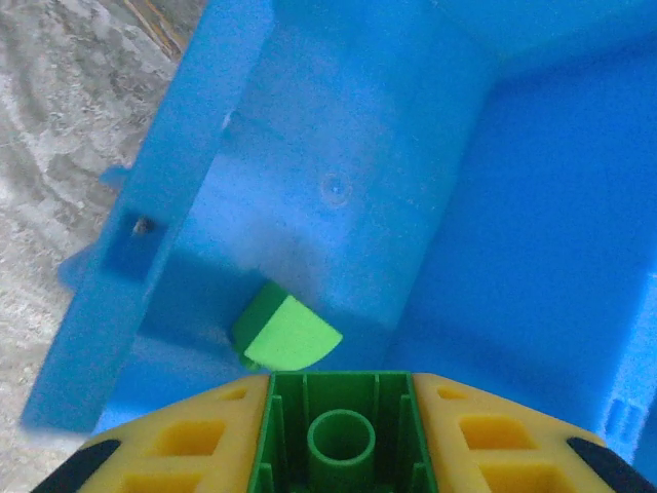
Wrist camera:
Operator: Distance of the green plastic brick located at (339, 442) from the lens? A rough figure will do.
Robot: 8 centimeters
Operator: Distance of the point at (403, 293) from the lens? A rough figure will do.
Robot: 22 centimeters
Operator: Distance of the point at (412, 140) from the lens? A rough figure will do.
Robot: 21 centimeters
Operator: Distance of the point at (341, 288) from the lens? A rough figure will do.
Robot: 20 centimeters
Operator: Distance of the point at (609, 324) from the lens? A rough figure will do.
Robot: 13 centimeters
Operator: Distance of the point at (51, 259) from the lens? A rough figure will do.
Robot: 15 centimeters
